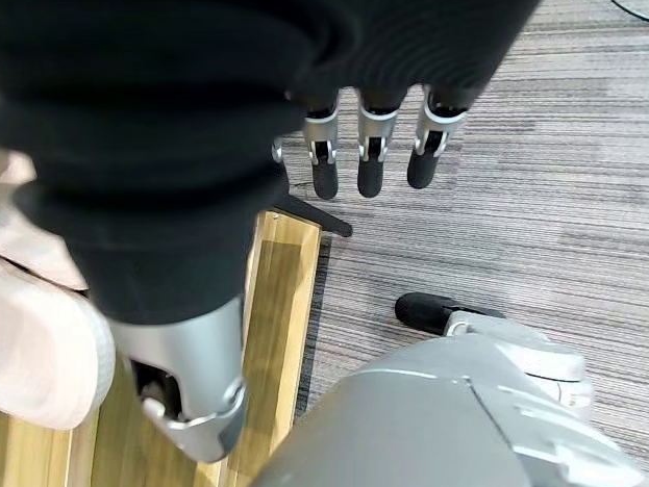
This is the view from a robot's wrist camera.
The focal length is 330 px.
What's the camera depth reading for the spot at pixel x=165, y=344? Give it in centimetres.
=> ~5.7cm
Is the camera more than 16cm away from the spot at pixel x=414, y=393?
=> no
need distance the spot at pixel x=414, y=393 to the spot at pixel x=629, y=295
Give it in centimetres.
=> ~57.7cm
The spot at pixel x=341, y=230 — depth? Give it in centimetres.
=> ~57.8cm
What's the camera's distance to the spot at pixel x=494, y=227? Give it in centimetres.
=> ~54.9cm
